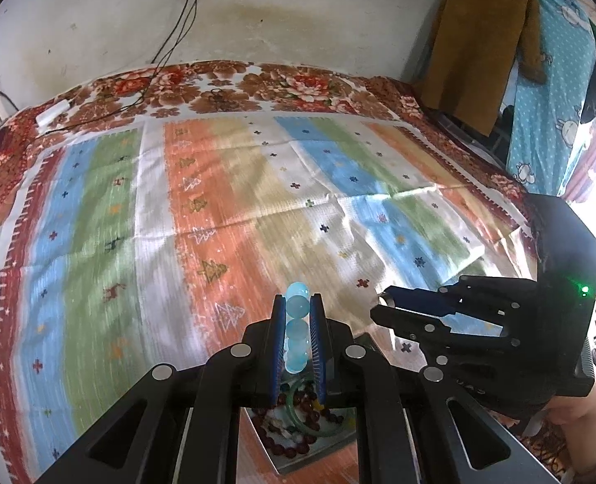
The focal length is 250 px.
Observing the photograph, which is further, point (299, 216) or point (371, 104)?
point (371, 104)

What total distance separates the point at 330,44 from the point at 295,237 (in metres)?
1.025

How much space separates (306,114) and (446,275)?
2.099ft

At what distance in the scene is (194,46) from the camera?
695mm

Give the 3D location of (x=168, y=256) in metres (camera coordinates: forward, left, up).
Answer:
(0.320, 0.181, -0.020)

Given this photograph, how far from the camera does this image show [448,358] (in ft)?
0.380

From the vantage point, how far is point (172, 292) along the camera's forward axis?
286 mm

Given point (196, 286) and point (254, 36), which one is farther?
point (254, 36)

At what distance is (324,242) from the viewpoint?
398mm

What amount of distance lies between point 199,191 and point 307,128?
40.5cm

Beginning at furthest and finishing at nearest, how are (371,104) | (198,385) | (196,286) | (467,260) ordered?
1. (371,104)
2. (467,260)
3. (196,286)
4. (198,385)

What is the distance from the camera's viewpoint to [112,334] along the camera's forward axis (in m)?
0.224

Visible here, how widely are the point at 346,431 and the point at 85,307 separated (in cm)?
34.5

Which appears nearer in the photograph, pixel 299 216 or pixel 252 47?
pixel 299 216

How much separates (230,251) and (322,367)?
30.0 centimetres

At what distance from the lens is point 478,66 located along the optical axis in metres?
0.703

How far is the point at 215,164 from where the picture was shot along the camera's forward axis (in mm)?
479

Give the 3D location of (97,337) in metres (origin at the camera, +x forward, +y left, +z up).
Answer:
(0.214, 0.237, -0.113)

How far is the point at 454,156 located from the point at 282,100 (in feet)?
2.332

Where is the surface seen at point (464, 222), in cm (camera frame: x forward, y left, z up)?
(54.1, -42.1, 4.9)

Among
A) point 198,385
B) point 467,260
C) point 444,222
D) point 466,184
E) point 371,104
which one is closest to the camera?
point 198,385

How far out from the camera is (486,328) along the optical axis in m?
0.313

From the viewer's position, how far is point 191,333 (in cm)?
25.8
